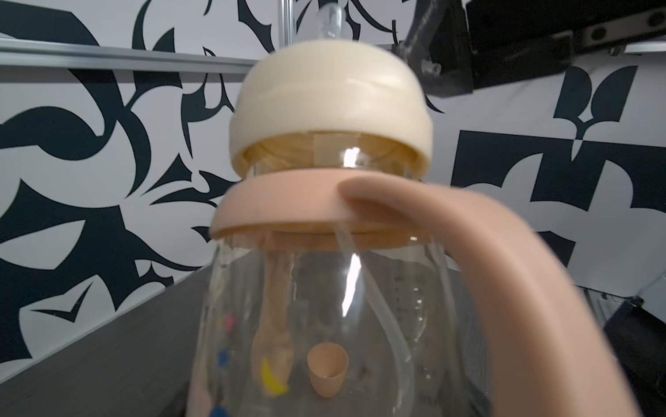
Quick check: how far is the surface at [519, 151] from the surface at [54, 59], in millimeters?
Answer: around 826 millimeters
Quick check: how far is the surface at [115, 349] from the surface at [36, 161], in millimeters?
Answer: around 293 millimeters
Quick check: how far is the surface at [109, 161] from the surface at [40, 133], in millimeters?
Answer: around 96 millimeters
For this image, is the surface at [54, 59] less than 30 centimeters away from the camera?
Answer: no
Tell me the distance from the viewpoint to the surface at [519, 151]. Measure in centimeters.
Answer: around 64.9 centimeters
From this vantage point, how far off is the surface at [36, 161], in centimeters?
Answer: around 42.0 centimeters
